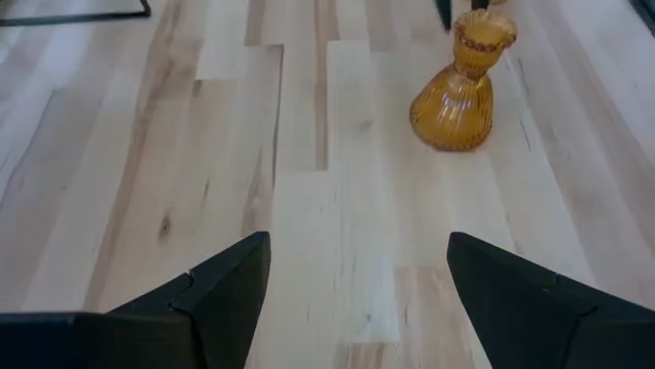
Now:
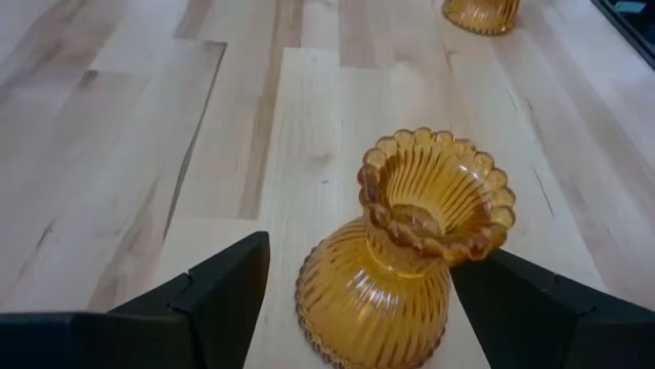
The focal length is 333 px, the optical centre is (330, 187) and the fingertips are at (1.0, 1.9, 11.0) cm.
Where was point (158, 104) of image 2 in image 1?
[247, 99]
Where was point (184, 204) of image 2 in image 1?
[281, 163]
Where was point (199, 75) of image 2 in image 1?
[269, 73]
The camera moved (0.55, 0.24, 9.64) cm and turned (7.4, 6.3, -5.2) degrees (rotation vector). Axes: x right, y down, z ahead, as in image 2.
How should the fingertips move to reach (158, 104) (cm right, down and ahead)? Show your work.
Match in image 1: (247, 99)
Lens distortion: small
Corrected for the turn = (247, 99) rotated by (-7.4, -6.3, 5.2) degrees = (216, 133)
Shift in x = 216 - 158 = 58 px
Pixels from centre = 216 - 330 = -114 px
Depth = (focal length * move right - pixels from centre * move ahead) / shift = (333 * 0.55 - (-114) * 9.64) / 58 = (183.15 - (-1098.96)) / 58 = 1282.11 / 58 = 22.1 cm
Right of the camera: about -11.6 cm
Down from the camera: about -5.6 cm
Offset = (right, down, depth) - fingertips = (-11.6, -5.6, 22.1) - (1.0, 1.9, 11.0) = (-12.6, -7.5, 11.1) cm
Between the fingers? no
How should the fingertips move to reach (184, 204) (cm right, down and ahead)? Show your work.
Match in image 1: (281, 163)
Lens distortion: small
Corrected for the turn = (281, 163) rotated by (-7.4, -6.3, 5.2) degrees = (243, 200)
Shift in x = 243 - 184 = 59 px
Pixels from centre = 243 - 330 = -87 px
Depth = (focal length * move right - pixels from centre * move ahead) / shift = (333 * 0.55 - (-87) * 9.64) / 59 = (183.15 - (-838.68)) / 59 = 1021.83 / 59 = 17.3 cm
Right of the camera = (x - centre x) * depth / focal length = (184 - 330) * 17.3 / 333 = -7.6 cm
Down from the camera = (y - centre y) * depth / focal length = (204 - 187) * 17.3 / 333 = 0.9 cm
Offset = (right, down, depth) - fingertips = (-7.6, 0.9, 17.3) - (1.0, 1.9, 11.0) = (-8.6, -1.0, 6.3) cm
Between the fingers? no
